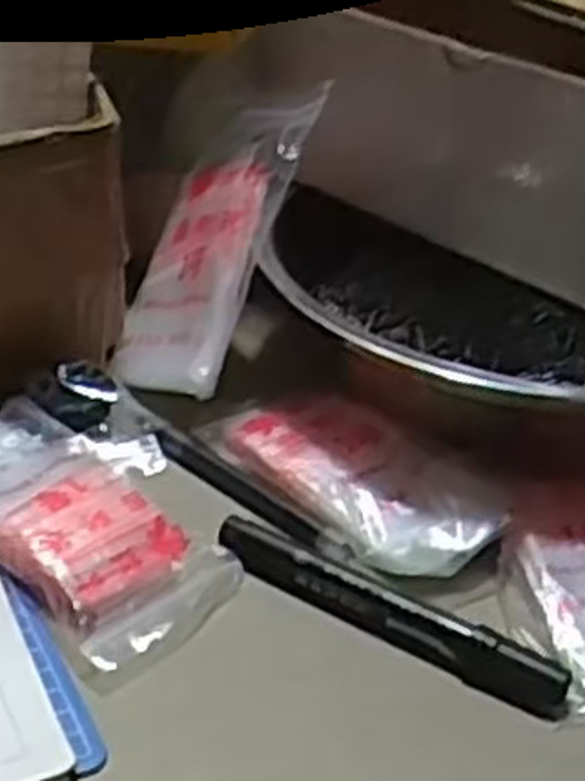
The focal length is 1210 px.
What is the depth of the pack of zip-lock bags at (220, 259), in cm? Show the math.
Edge pixels: (329, 81), (120, 381)
True size across the line of sight ≈ 16.7 cm
Size in pixels = √((329 - 120)² + (381 - 81)²) = 366 px
Depth = focal length · true size / size in pixels = 1210 · 16.7 / 366 = 55.2 cm
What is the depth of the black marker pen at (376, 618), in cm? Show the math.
Edge pixels: (220, 528), (567, 702)
True size across the line of sight ≈ 13.7 cm
Size in pixels = √((567 - 220)² + (702 - 528)²) = 388 px
Depth = focal length · true size / size in pixels = 1210 · 13.7 / 388 = 42.7 cm
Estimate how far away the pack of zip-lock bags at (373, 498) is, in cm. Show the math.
Edge pixels: (236, 413), (479, 553)
True size across the line of sight ≈ 11.1 cm
Size in pixels = √((479 - 236)² + (553 - 413)²) = 280 px
Depth = focal length · true size / size in pixels = 1210 · 11.1 / 280 = 48.0 cm
